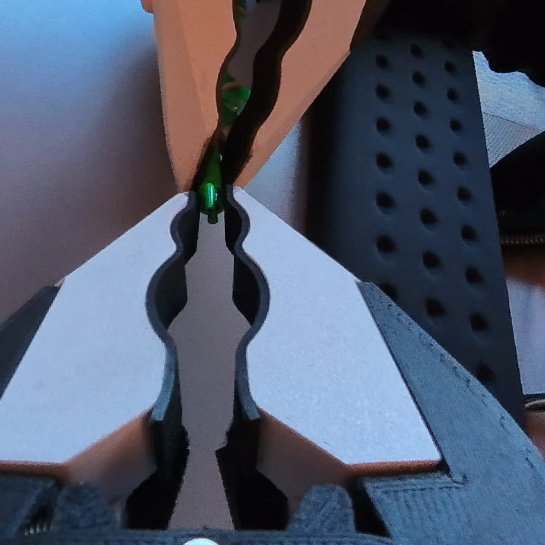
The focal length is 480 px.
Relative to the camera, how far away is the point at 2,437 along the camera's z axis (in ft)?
0.215

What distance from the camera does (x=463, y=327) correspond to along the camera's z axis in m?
0.210

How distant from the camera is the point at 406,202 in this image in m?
0.220

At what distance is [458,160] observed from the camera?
254 millimetres

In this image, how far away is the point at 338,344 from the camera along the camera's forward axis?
8.5 cm

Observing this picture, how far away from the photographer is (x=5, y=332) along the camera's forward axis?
8.1 centimetres

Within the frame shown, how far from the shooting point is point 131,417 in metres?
0.070

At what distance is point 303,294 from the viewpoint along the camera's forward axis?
95mm

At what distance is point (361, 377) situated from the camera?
80 mm
